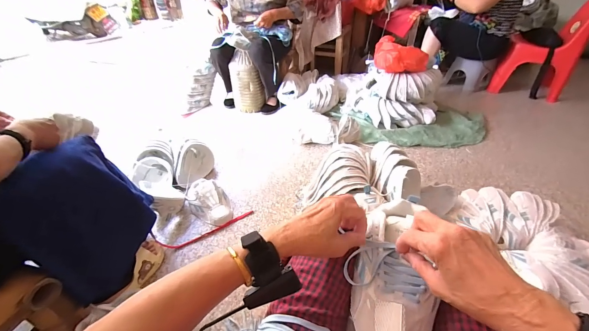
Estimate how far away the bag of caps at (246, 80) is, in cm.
158.0
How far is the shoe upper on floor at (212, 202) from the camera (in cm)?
105.8
